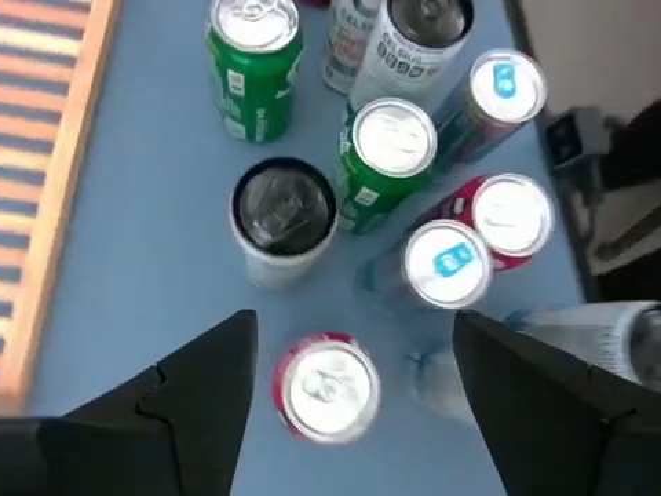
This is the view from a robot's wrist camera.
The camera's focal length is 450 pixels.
Measured from the fingertips, the red can seen at x=325, y=389 is 14 cm away.
To be in line with the black-topped can seen at x=281, y=221, the fingertips should slide 3 cm to the left.
Projected onto the approach axis, the distance from the fingertips to the black-topped can seen at x=281, y=221 comes to 13 cm.
